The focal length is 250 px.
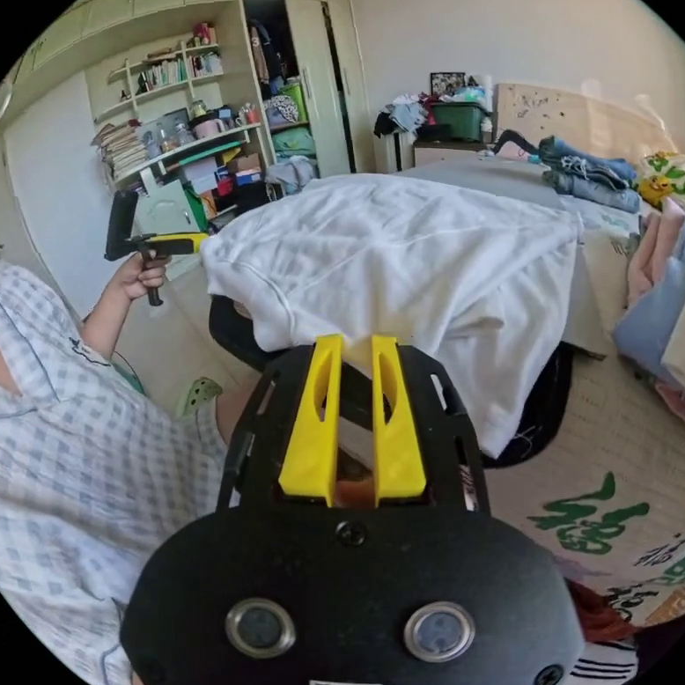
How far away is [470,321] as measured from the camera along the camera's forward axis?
6.35 inches

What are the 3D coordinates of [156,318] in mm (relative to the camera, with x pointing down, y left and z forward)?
(-163, 1262, 1411)

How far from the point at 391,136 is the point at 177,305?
220.8 cm

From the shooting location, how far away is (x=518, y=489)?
0.597ft

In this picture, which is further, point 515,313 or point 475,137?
point 475,137

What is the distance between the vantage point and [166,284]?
176.3 centimetres

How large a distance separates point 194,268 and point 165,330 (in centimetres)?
84.3

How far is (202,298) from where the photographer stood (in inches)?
56.64

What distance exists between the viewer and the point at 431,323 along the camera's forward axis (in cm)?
16.6

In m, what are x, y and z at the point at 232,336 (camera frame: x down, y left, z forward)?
(-0.007, 0.141, 0.301)

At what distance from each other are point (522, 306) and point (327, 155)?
2.75 metres

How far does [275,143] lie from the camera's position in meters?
1.84

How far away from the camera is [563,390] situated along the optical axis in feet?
0.46

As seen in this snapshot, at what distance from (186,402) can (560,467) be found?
2.796 feet

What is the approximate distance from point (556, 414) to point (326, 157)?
281.3 centimetres

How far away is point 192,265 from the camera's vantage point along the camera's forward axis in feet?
6.12

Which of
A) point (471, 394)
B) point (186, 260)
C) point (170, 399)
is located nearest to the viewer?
point (471, 394)

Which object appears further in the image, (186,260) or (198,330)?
(186,260)

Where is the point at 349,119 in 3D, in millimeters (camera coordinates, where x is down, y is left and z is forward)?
(-2345, -40, 1991)

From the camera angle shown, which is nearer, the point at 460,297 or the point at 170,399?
the point at 460,297

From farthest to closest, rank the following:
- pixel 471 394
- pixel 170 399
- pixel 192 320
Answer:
1. pixel 192 320
2. pixel 170 399
3. pixel 471 394

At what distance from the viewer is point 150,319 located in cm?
142.2

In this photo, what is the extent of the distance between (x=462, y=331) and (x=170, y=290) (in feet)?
6.89
